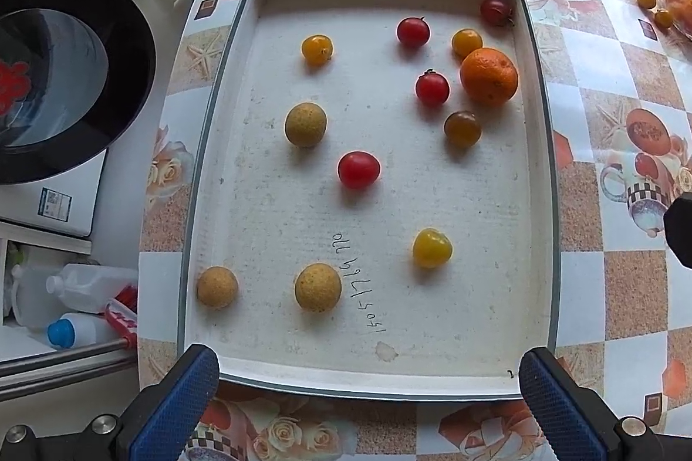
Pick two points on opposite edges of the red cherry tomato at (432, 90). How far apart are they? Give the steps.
Actual size ≈ 2.3 cm
Edges: (416, 79), (447, 100)
Size in pixels = √((447 - 416)² + (100 - 79)²) = 37 px
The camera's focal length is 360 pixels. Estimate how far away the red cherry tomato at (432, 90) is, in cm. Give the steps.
Depth = focal length × actual size / size in pixels = 360 × 2.3 / 37 = 22.4 cm
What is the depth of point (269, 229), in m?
0.22
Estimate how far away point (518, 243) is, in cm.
21.5
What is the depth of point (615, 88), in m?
0.23
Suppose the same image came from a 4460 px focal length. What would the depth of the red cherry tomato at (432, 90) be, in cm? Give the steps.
Depth = focal length × actual size / size in pixels = 4460 × 2.3 / 37 = 277.2 cm
